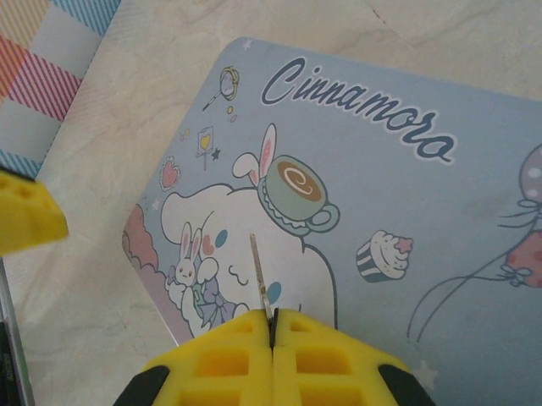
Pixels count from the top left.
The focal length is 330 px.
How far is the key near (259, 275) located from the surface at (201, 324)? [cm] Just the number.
3.5
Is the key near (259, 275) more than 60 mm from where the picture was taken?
Yes.
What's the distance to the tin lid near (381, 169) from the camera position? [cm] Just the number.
9.8
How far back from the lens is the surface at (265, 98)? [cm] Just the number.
14.1
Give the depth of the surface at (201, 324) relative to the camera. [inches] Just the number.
5.0
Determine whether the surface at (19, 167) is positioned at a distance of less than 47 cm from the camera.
No.
